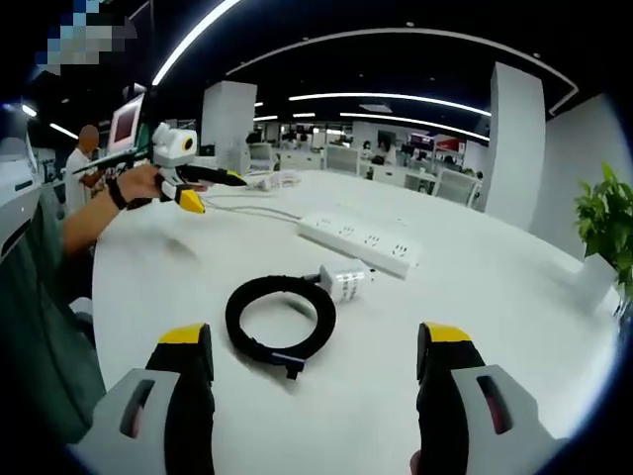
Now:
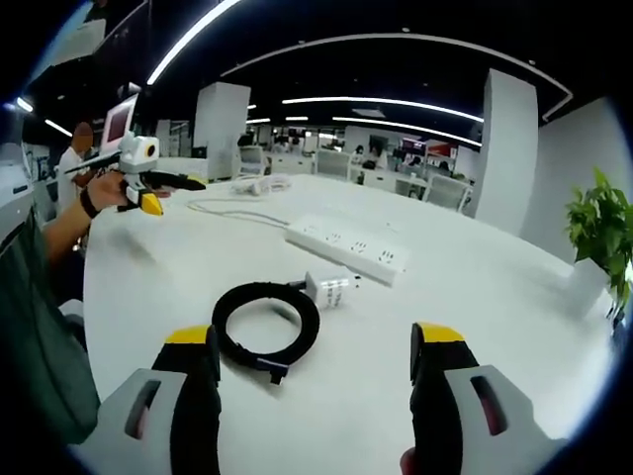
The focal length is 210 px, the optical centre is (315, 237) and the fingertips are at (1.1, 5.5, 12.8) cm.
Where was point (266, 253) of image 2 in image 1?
[278, 248]
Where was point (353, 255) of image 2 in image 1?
[367, 249]
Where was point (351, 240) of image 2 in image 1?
[364, 234]
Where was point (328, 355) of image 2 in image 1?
[344, 349]
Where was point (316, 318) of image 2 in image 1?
[333, 311]
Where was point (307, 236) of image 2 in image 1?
[319, 230]
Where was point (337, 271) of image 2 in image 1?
[352, 264]
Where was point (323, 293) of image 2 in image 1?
[339, 286]
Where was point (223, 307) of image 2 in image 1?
[236, 301]
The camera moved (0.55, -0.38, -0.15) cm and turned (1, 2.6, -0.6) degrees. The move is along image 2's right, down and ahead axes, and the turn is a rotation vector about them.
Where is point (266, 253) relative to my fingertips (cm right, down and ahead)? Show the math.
Match in image 1: (278, 248)
Lens distortion: small
With the camera's turn undone = (278, 248) rotated by (-1, -2.6, 0.6) degrees = (268, 251)
Shift in x = 268 - 266 = 2 px, too small to triangulate
Estimated depth ≈ 32.6 cm
Right of the camera ≈ -7.8 cm
Down from the camera ≈ 2.6 cm
From the fingertips = (right, down, depth) - fingertips = (-7.8, 2.6, 32.6) - (1.1, 5.5, 12.8) = (-8.9, -2.9, 19.8) cm
Between the fingers? no
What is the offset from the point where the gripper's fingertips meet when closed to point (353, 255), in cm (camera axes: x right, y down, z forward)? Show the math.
Match in image 1: (367, 249)
Lens distortion: small
With the camera's turn undone = (367, 249) rotated by (-1, -2.6, 0.6) degrees = (357, 253)
Shift in x = 357 - 353 = 4 px, too small to triangulate
Estimated depth ≈ 30.0 cm
Right of the camera = (x - centre x) * depth / focal length = (353 - 315) * 30.0 / 210 = 5.4 cm
Down from the camera = (y - centre y) * depth / focal length = (255 - 237) * 30.0 / 210 = 2.6 cm
From the fingertips = (right, down, depth) - fingertips = (5.4, 2.6, 30.0) - (1.1, 5.5, 12.8) = (4.3, -2.9, 17.2) cm
Between the fingers? no
